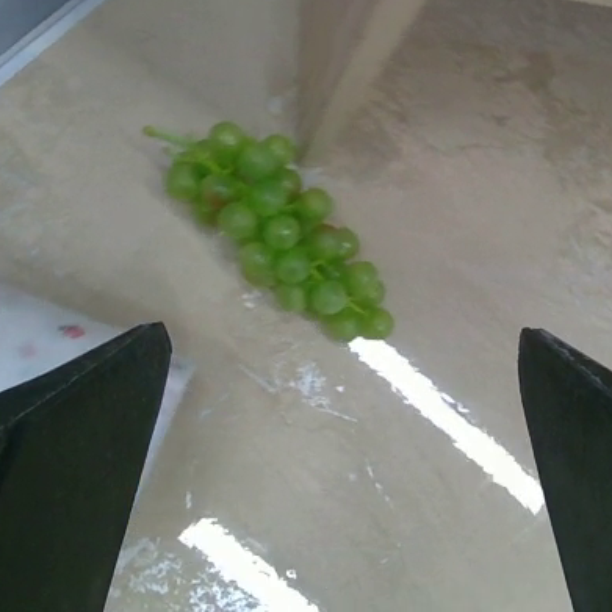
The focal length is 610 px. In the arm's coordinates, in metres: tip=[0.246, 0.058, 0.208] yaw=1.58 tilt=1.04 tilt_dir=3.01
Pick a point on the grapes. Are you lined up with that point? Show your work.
Grapes: pixel (274, 229)
Going straight down, the gripper lands at: (273, 348)
Gap right in the image ≈ -0.004 m
Gap up in the image ≈ 0.058 m
Image right, in the arm's axes = (cos(yaw), sin(yaw)) = (cos(1.58), sin(1.58)) = (-0.009, 1.000)
Image up, in the arm's axes = (-sin(yaw), cos(yaw)) = (-1.000, -0.009)
Move = gap right × image right + gap up × image up = -0.004 × (-0.009, 1.000) + 0.058 × (-1.000, -0.009) = (-0.058, -0.005) m
Goal = tip + move = (0.246, 0.058) + (-0.058, -0.005) = (0.188, 0.053) m
Length of the move = √((-0.058)² + (-0.005)²) = 0.058 m
Lined up (within 0.02 m)? 0.058 ≥ 0.02, so no
